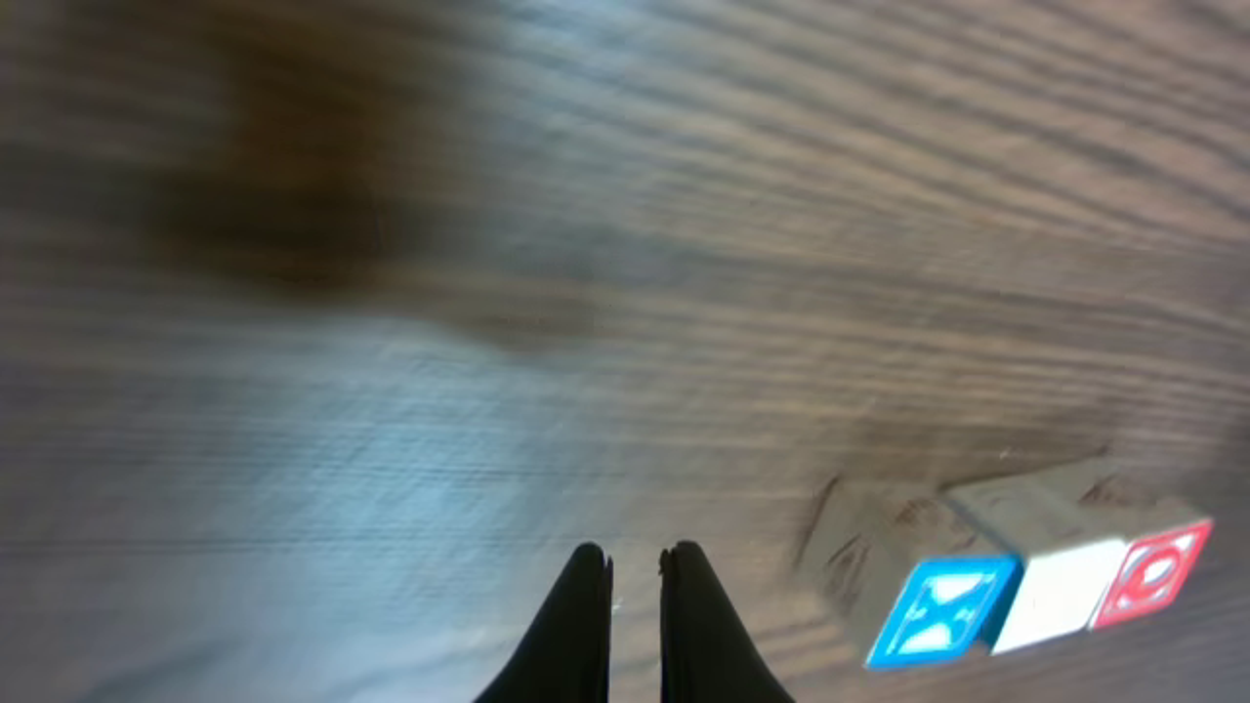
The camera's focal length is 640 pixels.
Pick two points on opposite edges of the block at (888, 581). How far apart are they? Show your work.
True span ~ 3.8 cm
Opposite edges: (848, 629), (950, 509)
Span in the image = sqrt((950 - 848)**2 + (629 - 509)**2) = 157 px
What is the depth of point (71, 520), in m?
0.105
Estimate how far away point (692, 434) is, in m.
0.136
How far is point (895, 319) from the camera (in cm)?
13.9
